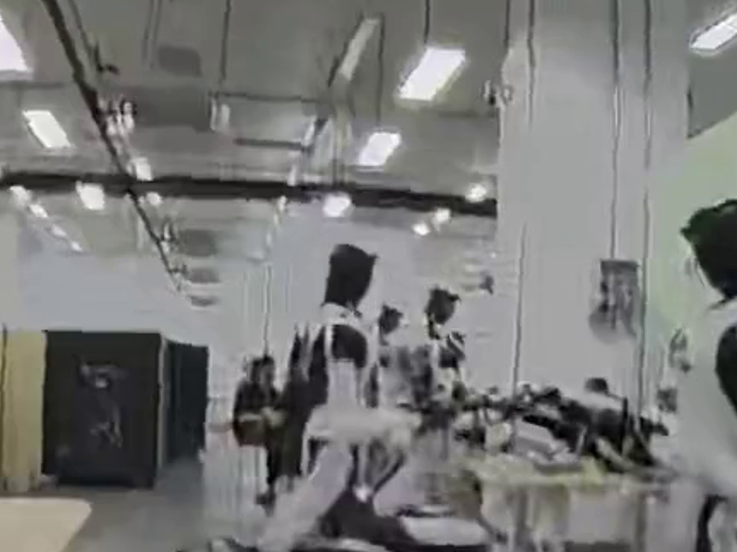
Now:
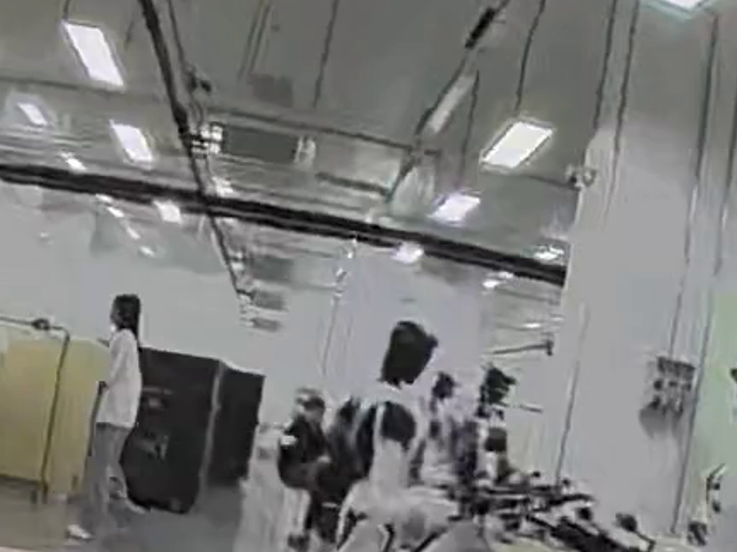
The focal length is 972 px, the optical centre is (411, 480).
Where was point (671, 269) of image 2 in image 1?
[601, 176]
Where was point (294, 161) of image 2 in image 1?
[210, 127]
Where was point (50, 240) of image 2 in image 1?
out of view
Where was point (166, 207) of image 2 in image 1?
[88, 194]
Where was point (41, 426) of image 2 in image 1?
out of view
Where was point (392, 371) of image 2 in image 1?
[335, 295]
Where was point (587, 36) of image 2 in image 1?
out of view
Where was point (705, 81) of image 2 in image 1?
out of view
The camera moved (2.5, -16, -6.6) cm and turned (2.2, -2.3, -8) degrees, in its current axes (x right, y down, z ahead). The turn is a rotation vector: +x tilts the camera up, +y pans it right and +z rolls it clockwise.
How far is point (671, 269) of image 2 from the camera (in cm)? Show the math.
Match in image 1: (601, 176)
Lens distortion: too large to triangulate
Depth by eye ≈ 578.4 cm
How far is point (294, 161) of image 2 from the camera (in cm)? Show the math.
Match in image 1: (210, 127)
Lens distortion: too large to triangulate
Depth by eye ≈ 835.9 cm
